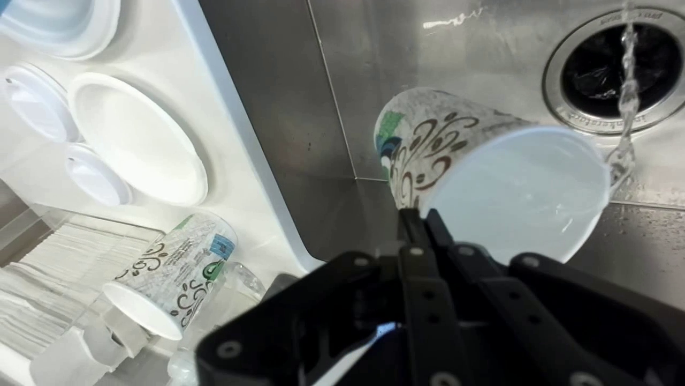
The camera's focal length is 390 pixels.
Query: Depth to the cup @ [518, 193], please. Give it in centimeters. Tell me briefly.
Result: Measured from the camera, the cup @ [518, 193] is 19.9 centimeters away.
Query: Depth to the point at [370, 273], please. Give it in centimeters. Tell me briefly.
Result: Measured from the camera, the point at [370, 273] is 11.7 centimeters away.
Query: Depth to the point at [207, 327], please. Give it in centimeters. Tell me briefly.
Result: Measured from the camera, the point at [207, 327] is 44.2 centimeters away.
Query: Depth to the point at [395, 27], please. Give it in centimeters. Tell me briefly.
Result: Measured from the camera, the point at [395, 27] is 38.3 centimeters away.
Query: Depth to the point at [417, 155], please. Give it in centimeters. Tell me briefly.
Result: Measured from the camera, the point at [417, 155] is 17.8 centimeters away.
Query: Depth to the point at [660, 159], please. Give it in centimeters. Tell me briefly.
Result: Measured from the camera, the point at [660, 159] is 37.0 centimeters away.
